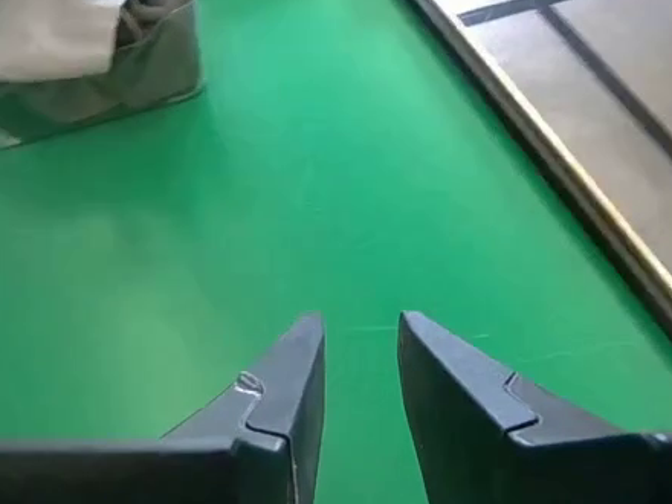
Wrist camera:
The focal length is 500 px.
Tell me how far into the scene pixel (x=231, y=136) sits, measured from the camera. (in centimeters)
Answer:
49
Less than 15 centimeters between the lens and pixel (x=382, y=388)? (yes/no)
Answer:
No.
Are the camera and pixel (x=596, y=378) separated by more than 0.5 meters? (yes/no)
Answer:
No.
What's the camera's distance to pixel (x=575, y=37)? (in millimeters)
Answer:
1887
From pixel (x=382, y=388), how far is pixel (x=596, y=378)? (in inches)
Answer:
7
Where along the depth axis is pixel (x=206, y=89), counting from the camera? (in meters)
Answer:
0.52
